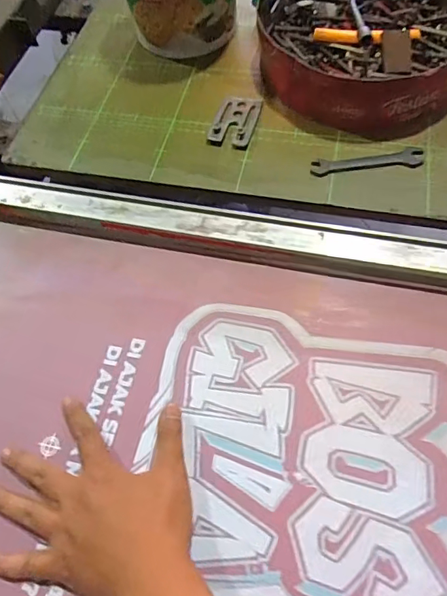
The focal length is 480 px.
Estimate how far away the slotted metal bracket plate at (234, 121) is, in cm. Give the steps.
Edges: (251, 98), (233, 148)
Physical span across the view ≈ 6.5 cm
Span in the image = sqrt((251 - 233)^2 + (148 - 98)^2) = 53 px
Distance = focal length * physical span / span in the image = 480 * 6.5 / 53 = 58.9 cm
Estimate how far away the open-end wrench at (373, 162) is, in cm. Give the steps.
Edges: (310, 167), (424, 157)
Physical span across the view ≈ 12.9 cm
Span in the image = sqrt((424 - 310)^2 + (167 - 157)^2) = 114 px
Distance = focal length * physical span / span in the image = 480 * 12.9 / 114 = 54.3 cm
